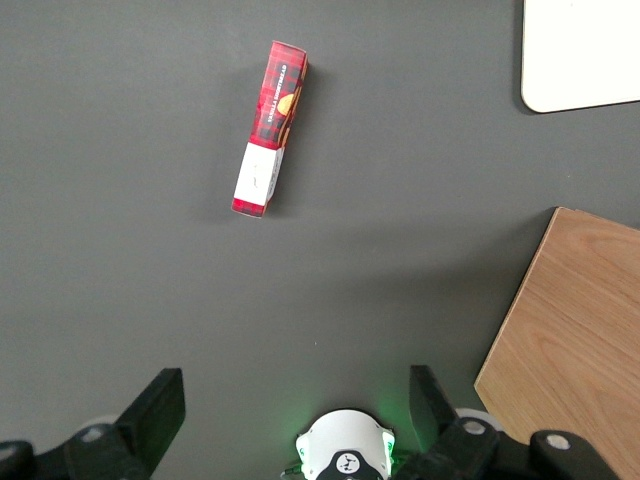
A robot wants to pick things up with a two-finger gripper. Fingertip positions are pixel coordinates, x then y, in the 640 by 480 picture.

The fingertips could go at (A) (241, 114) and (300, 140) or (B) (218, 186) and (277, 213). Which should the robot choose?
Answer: A

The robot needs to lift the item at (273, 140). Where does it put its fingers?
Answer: [[246, 127], [292, 141]]

